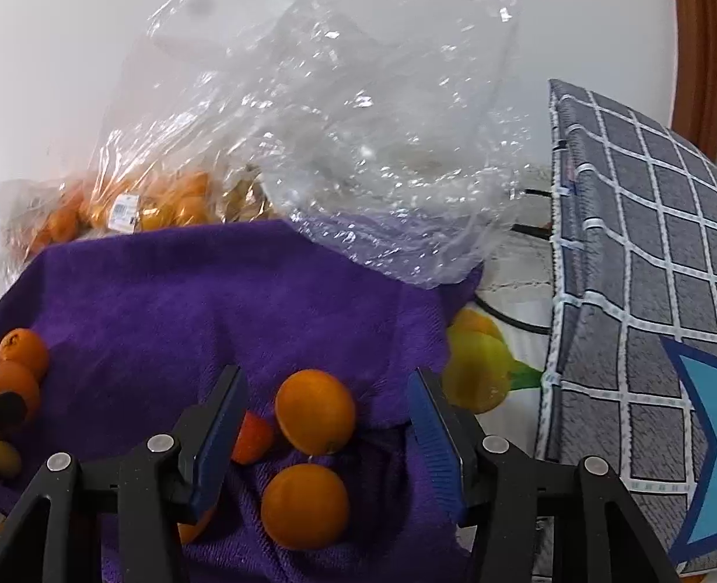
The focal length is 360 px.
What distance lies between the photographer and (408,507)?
0.105 metres

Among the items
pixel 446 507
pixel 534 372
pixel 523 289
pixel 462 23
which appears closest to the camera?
pixel 446 507

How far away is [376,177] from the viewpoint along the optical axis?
0.214 meters

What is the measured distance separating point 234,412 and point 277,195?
0.582 feet

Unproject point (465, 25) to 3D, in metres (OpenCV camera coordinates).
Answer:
(0.055, -0.126, 0.132)

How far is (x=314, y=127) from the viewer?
0.231 meters

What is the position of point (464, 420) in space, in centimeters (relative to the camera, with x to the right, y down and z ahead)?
(2.8, 3.4, 8.7)

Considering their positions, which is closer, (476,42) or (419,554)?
(419,554)

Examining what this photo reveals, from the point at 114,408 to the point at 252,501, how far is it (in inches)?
4.02

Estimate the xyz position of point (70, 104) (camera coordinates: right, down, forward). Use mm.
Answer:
(-376, -249, 312)

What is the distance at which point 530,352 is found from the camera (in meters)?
0.174

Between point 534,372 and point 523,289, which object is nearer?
point 534,372

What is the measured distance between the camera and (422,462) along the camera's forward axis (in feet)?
0.365

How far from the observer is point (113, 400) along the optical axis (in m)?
0.161

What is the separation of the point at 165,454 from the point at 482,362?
151mm

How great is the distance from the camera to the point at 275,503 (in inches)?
4.08

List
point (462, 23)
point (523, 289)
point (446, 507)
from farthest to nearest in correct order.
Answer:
point (523, 289)
point (462, 23)
point (446, 507)

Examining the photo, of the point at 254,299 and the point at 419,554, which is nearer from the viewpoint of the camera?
the point at 419,554

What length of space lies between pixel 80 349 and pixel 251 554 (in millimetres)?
183

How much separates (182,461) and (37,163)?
1.955 ft

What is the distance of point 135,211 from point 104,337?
14.1 centimetres

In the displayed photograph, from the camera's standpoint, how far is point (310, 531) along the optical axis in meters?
0.098

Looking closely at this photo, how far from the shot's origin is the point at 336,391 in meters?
0.134
